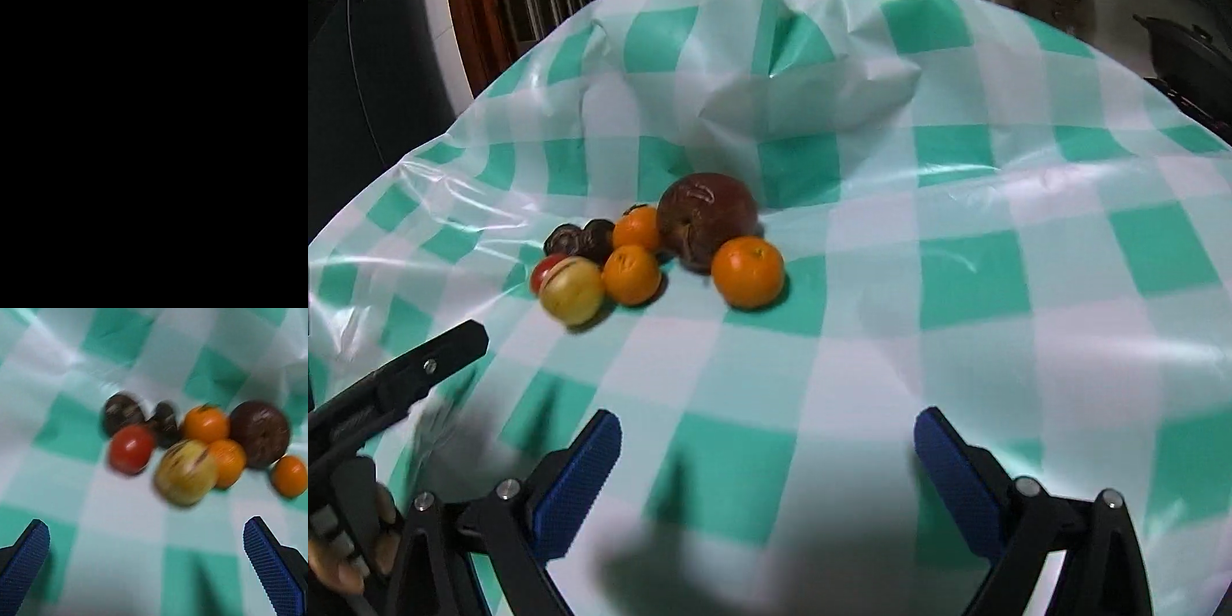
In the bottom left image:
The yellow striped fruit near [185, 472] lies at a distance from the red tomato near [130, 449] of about 43 millimeters.
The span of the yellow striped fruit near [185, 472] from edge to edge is 40 millimeters.
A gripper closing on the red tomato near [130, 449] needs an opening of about 31 millimeters.
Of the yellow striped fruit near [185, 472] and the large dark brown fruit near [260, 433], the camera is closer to the yellow striped fruit.
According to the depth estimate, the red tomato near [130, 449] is 189 millimeters from the camera.
